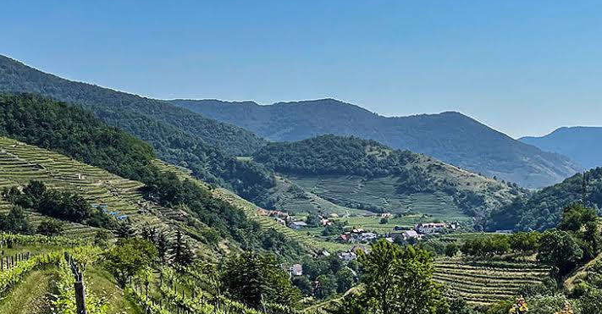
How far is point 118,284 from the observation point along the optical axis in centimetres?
4392

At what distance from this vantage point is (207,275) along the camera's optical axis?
78.0 m

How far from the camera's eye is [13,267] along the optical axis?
127 ft

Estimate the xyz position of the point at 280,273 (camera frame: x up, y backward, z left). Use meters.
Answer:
(-13.93, -74.66, 1.93)

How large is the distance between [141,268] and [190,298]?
8.50 meters

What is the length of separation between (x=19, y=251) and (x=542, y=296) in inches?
2082

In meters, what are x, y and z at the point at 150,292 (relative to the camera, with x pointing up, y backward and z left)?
(-8.87, -42.47, 9.35)

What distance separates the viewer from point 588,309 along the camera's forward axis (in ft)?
185

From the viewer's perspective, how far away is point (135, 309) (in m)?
32.0

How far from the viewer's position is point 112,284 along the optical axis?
40797 millimetres

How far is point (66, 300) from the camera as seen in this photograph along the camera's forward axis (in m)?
18.1

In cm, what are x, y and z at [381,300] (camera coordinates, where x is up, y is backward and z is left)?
(-657, -2778, -375)

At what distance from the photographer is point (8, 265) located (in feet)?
134

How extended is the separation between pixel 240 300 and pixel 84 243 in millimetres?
29001

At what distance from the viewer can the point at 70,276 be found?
29.8 metres
